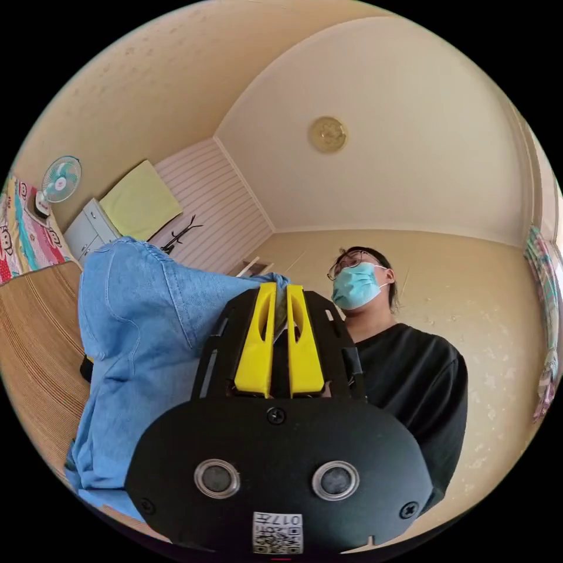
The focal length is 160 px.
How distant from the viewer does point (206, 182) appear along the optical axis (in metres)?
2.601

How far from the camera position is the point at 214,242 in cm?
296.8

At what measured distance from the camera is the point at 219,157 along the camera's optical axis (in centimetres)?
262.2

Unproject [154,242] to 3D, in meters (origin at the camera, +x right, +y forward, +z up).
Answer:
(-2.118, 2.130, 0.727)

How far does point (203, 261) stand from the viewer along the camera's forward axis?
2863 millimetres

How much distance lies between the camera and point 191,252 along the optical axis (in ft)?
8.745

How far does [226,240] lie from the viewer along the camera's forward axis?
3.160 m

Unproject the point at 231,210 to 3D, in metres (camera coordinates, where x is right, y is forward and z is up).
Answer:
(-1.097, 3.118, 1.590)

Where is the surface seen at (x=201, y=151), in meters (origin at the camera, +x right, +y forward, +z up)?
(-1.642, 2.339, 2.674)

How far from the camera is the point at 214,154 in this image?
99.72 inches

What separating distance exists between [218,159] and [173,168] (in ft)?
3.159

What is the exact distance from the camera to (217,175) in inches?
106.74

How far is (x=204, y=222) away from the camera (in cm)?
275.5
